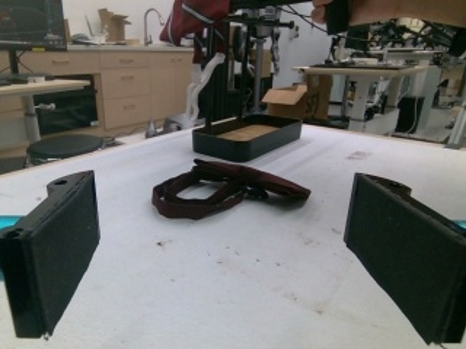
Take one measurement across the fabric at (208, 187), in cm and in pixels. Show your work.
Physical span ≈ 12.3 cm
Edges: (151, 198), (273, 175)
Apparent span = sqrt((273 - 151)^2 + (198 - 175)^2) = 124 px
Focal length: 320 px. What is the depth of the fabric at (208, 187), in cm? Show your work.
Distance from the camera = focal length * physical span / apparent span = 320 * 12.3 / 124 = 31.7 cm
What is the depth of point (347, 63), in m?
2.140
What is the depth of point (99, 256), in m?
0.231
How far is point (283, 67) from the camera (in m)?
3.644
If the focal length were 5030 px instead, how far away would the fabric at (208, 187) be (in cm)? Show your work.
Distance from the camera = focal length * physical span / apparent span = 5030 * 12.3 / 124 = 498.9 cm
